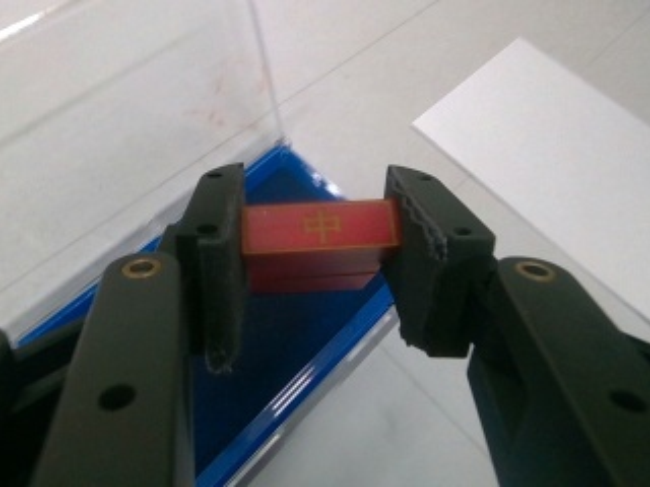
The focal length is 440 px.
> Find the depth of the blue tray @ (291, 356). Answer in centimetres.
~15.8 cm
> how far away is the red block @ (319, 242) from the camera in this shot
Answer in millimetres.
~99 mm
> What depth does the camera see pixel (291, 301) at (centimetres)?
~16.7 cm
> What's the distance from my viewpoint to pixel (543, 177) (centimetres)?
~23.2 cm
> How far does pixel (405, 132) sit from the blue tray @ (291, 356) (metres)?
~0.131 m
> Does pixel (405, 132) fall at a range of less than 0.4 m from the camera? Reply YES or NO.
YES
